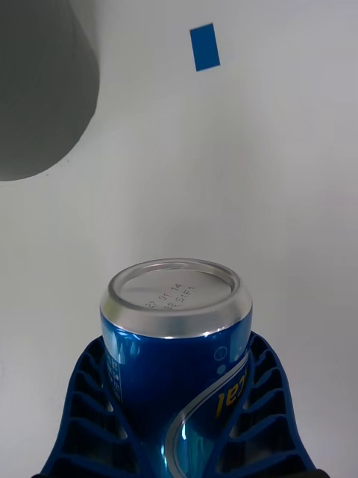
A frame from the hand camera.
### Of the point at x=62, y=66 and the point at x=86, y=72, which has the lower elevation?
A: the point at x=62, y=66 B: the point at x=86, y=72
B: the point at x=86, y=72

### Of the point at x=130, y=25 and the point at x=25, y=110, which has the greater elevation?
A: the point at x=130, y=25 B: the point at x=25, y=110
B: the point at x=25, y=110

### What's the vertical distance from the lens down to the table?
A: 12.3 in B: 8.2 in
B: 8.2 in

